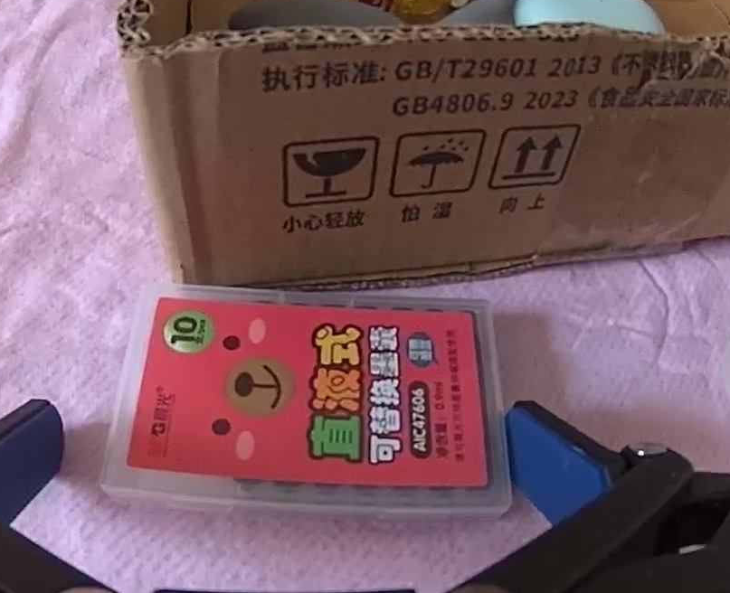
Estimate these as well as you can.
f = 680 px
> How much distance separates the camera from the red label at (310, 408)?
14.5 centimetres.
> Could you estimate how far pixel (585, 197) is from the camera?
That's 16.5 centimetres.
> In this picture, how far from the camera is pixel (664, 81)?
It's 13.8 centimetres away.
> the depth at pixel (715, 443)?
Pixel (715, 443) sits about 15.9 centimetres away.
> How far is pixel (273, 114) from where the picture was taken?
About 12.5 centimetres.
> Tell me the distance between the camera and pixel (471, 409).
Estimated at 15.0 centimetres.
> From this vantage point, how far off is pixel (322, 503)?
It's about 13.6 centimetres away.
> i need the depth for pixel (590, 487)
Roughly 10.8 centimetres.
